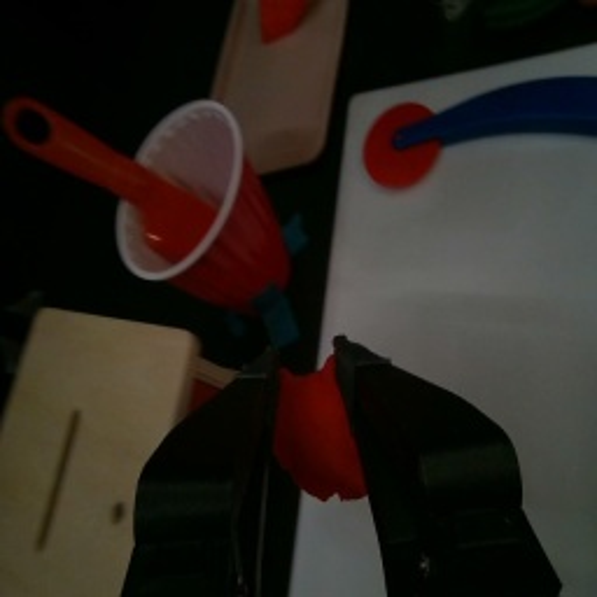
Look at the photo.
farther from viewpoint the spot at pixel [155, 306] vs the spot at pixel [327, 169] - The spot at pixel [155, 306].
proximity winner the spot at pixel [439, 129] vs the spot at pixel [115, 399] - The spot at pixel [115, 399].
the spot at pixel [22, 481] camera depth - 22.9 cm.
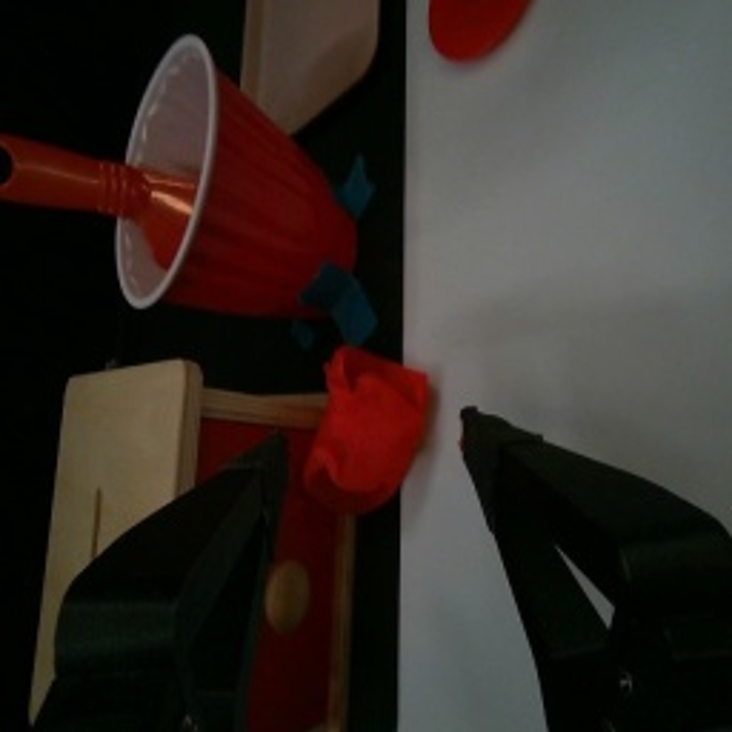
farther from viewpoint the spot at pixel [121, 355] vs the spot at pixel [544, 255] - The spot at pixel [121, 355].
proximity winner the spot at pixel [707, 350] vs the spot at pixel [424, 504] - The spot at pixel [707, 350].
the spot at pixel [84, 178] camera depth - 23.0 cm.
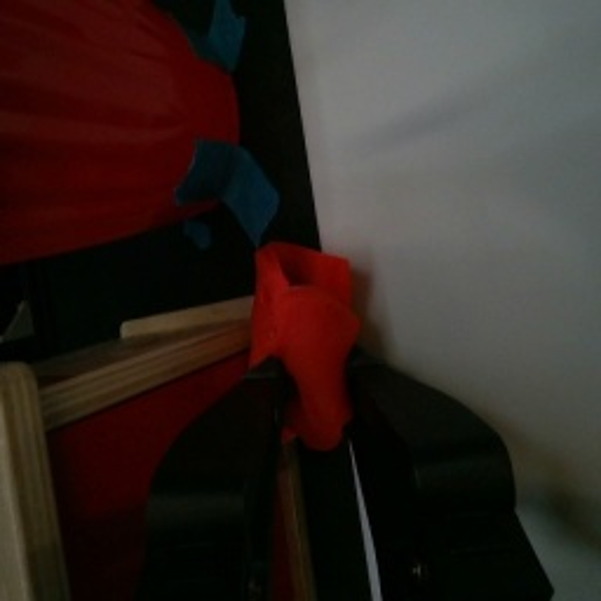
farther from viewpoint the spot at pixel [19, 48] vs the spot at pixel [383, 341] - The spot at pixel [383, 341].
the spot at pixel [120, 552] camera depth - 11.6 cm.
